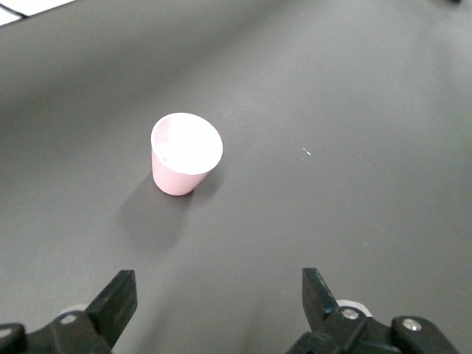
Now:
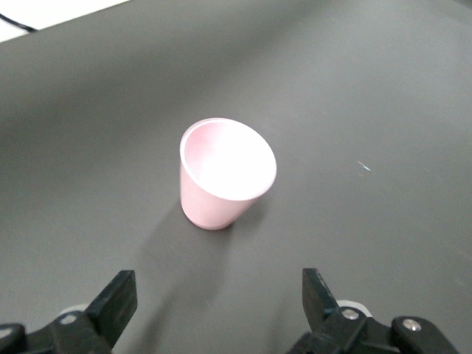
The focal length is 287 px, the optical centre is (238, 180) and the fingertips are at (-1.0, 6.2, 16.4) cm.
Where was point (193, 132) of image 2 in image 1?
[161, 124]
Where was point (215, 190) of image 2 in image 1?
[177, 167]
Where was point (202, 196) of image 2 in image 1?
[167, 172]
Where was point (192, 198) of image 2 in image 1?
[160, 173]
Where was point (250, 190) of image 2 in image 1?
[203, 167]
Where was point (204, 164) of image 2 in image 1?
[169, 148]
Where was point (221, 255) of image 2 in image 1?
[182, 214]
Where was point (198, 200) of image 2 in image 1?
[164, 175]
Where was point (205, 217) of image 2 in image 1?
[170, 187]
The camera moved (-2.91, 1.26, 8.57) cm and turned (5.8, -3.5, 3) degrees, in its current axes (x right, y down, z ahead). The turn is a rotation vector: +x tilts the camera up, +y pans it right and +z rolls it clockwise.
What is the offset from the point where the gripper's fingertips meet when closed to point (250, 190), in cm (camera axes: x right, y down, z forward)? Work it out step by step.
Match in image 1: (203, 167)
Lens distortion: small
Corrected for the turn = (203, 167) rotated by (-5.8, 3.5, -3) degrees = (221, 197)
Shift in x = 221 - 250 = -29 px
Pixels from centre = 221 - 238 = -17 px
Depth = (focal length * move right - pixels from centre * move ahead) / shift = (287 * (-2.91) - (-17) * 8.57) / (-29) = (-835.17 - (-145.69)) / (-29) = -689.48 / (-29) = 23.8 cm
Right of the camera = (x - centre x) * depth / focal length = (250 - 238) * 23.8 / 287 = 1.0 cm
Down from the camera = (y - centre y) * depth / focal length = (190 - 180) * 23.8 / 287 = 0.8 cm
From the fingertips = (right, down, depth) - fingertips = (1.0, 0.8, 23.8) - (-1.0, 6.2, 16.4) = (2.0, -5.4, 7.4) cm
Is that point where the fingertips would close? no
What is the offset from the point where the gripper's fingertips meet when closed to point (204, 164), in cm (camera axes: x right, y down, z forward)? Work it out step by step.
Match in image 1: (169, 148)
Lens distortion: small, but the point shifts too little to triangulate reliably
Depth ~ 27.1 cm
Right of the camera = (x - centre x) * depth / focal length = (204 - 238) * 27.1 / 287 = -3.2 cm
Down from the camera = (y - centre y) * depth / focal length = (164 - 180) * 27.1 / 287 = -1.5 cm
From the fingertips = (right, down, depth) - fingertips = (-3.2, -1.5, 27.1) - (-1.0, 6.2, 16.4) = (-2.2, -7.7, 10.7) cm
Is that point where the fingertips would close? no
